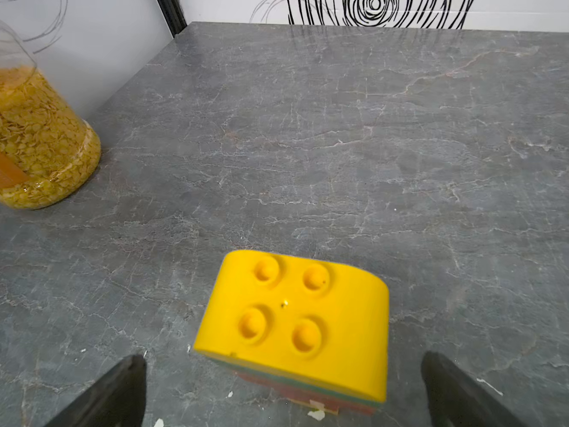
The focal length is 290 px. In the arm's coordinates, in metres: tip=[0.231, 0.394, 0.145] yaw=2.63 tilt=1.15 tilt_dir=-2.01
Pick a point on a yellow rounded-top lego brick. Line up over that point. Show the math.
Yellow rounded-top lego brick: at (295, 319)
Where the gripper would land: (287, 369)
Gap right in the picture ≈ 0.006 m
Gap up in the picture ≈ 0.008 m
Picture right, in the arm's axes = (cos(yaw), sin(yaw)) = (cos(2.63), sin(2.63)) = (-0.872, 0.490)
Picture up, in the arm's axes = (-sin(yaw), cos(yaw)) = (-0.490, -0.872)
Move = gap right × picture right + gap up × picture up = 0.006 × (-0.872, 0.490) + 0.008 × (-0.490, -0.872) = (-0.009, -0.004) m
New position = tip + move = (0.231, 0.394) + (-0.009, -0.004) = (0.222, 0.390) m
Distance to move = √((-0.009)² + (-0.004)²) = 0.010 m
Already lined up (within 0.02 m)? 0.010 < 0.02, so yes
